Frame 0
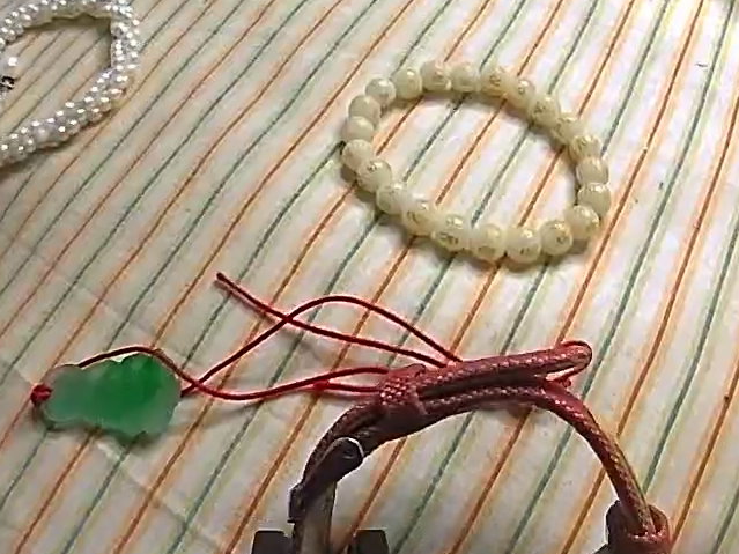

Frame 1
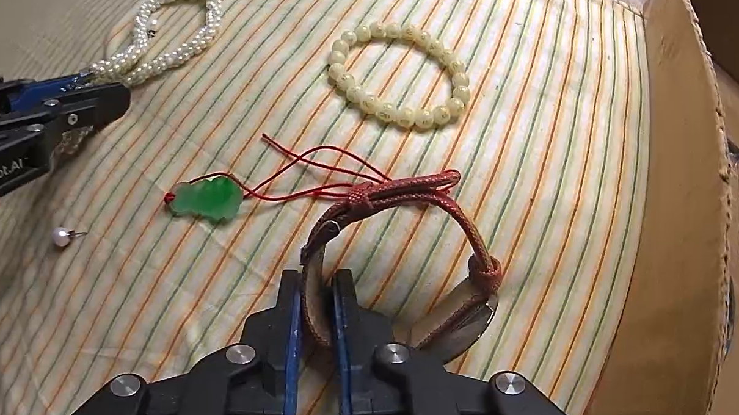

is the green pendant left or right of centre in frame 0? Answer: left
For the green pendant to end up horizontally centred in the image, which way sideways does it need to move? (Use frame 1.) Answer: right
